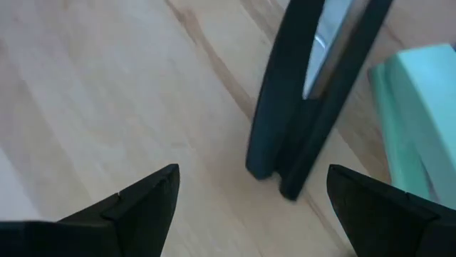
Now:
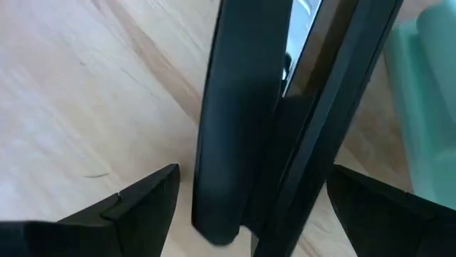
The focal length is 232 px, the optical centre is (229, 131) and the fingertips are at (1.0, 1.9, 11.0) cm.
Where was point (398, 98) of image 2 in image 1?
[378, 110]
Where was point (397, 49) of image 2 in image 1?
[377, 80]
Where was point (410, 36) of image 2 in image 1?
[382, 71]
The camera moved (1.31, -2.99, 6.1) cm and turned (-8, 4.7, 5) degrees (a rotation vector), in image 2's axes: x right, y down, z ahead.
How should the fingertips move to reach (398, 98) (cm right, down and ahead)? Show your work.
In image 1: (378, 110)
Lens distortion: small
With the camera's turn undone = (378, 110) rotated by (8, -4.7, -5) degrees = (352, 67)
Disparity in x = 352 − 398 = -46 px
Pixels from centre = 352 − 229 = 123 px
Depth = (focal length × move right − pixels from centre × move ahead) ÷ disparity = (232 × 1.31 − 123 × 6.1) ÷ (-46) = (303.92 − 750.3) ÷ (-46) = -446.38 ÷ (-46) = 9.7 cm
Right of the camera = (x − centre x) × depth ÷ focal length = (398 − 229) × 9.7 ÷ 232 = 7.1 cm
Down from the camera = (y − centre y) × depth ÷ focal length = (98 − 131) × 9.7 ÷ 232 = -1.4 cm
Offset = (right, down, depth) − fingertips = (7.1, -1.4, 9.7) − (1.0, 1.9, 11.0) = (6.1, -3.3, -1.3) cm
Would closing now pinch that exact spot? no
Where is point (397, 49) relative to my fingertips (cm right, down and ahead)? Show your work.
In image 1: (377, 80)
Lens distortion: small
With the camera's turn undone = (377, 80) rotated by (8, -4.7, -5) degrees = (351, 36)
Disparity in x = 351 − 397 = -46 px
Pixels from centre = 351 − 229 = 122 px
Depth = (focal length × move right − pixels from centre × move ahead) ÷ disparity = (232 × 1.31 − 122 × 6.1) ÷ (-46) = (303.92 − 744.2) ÷ (-46) = -440.28 ÷ (-46) = 9.6 cm
Right of the camera = (x − centre x) × depth ÷ focal length = (397 − 229) × 9.6 ÷ 232 = 7.0 cm
Down from the camera = (y − centre y) × depth ÷ focal length = (49 − 131) × 9.6 ÷ 232 = -3.4 cm
Offset = (right, down, depth) − fingertips = (7.0, -3.4, 9.6) − (1.0, 1.9, 11.0) = (6.0, -5.3, -1.4) cm
Would closing now pinch that exact spot? no
